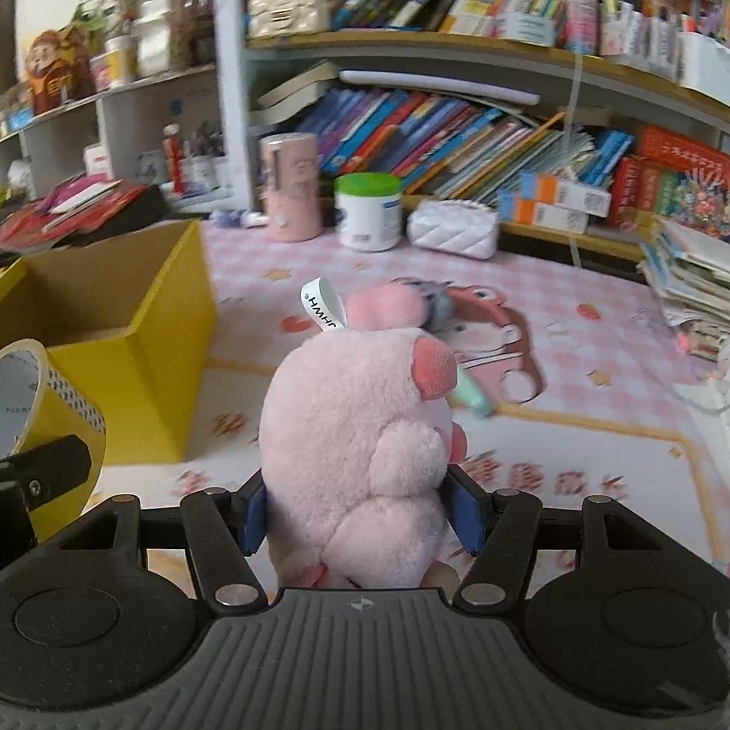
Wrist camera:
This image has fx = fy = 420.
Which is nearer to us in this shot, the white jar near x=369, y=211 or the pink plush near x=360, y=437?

The pink plush

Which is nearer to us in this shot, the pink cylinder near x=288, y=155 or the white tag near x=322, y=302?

The white tag

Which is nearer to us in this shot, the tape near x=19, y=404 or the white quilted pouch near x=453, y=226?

The tape

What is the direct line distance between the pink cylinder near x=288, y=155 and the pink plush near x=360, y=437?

Approx. 53.6 centimetres

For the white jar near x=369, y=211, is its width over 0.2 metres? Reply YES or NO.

NO

